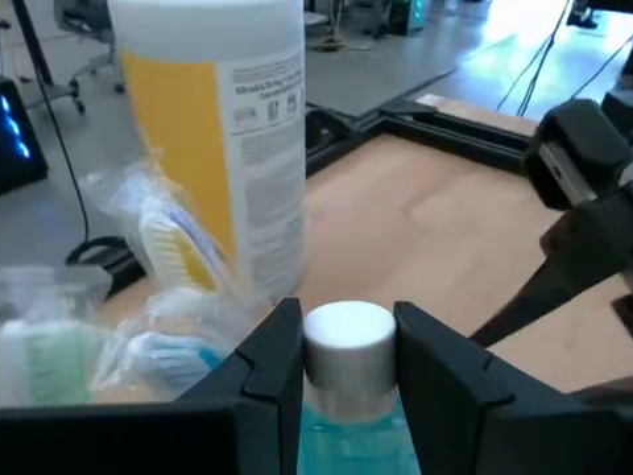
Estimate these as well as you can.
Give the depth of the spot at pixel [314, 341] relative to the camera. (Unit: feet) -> About 0.3 feet.
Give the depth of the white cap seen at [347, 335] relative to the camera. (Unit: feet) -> About 0.3 feet.
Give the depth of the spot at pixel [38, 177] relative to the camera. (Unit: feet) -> About 6.9 feet.
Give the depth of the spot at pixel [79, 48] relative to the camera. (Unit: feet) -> About 10.6 feet.
